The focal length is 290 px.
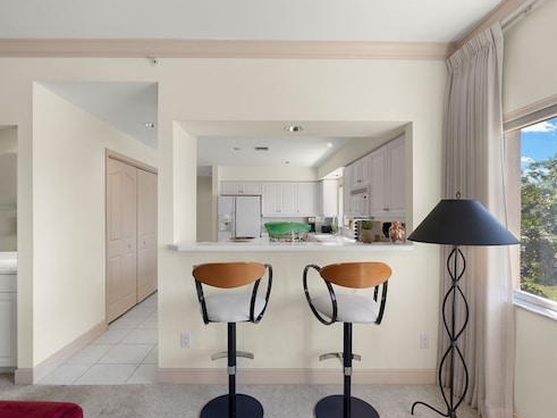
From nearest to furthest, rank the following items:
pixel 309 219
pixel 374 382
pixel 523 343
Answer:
pixel 523 343, pixel 374 382, pixel 309 219

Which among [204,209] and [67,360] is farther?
[204,209]

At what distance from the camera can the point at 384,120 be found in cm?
238

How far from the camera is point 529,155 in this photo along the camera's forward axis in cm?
187

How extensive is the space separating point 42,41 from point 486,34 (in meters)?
3.26

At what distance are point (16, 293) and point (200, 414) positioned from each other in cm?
181

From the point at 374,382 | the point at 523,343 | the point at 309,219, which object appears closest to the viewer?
the point at 523,343

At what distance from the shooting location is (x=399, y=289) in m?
2.33

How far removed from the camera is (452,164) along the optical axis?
2.23m

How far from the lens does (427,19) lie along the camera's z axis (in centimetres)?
208

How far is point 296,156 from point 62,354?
446 centimetres

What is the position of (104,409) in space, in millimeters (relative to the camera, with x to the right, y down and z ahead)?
(-1234, 1423, 1953)

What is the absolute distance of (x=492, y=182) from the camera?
188 centimetres

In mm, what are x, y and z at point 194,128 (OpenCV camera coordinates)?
(-744, -701, 2523)

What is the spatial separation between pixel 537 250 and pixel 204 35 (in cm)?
273

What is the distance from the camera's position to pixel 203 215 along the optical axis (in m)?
7.76

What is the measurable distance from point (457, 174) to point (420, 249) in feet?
2.08

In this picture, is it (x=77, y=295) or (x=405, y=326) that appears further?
(x=77, y=295)

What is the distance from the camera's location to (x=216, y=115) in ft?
7.63

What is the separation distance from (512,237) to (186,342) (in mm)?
2289

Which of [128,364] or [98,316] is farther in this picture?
[98,316]

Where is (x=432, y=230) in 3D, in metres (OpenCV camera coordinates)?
(0.83, 0.12, 1.56)

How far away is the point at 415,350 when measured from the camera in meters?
2.34
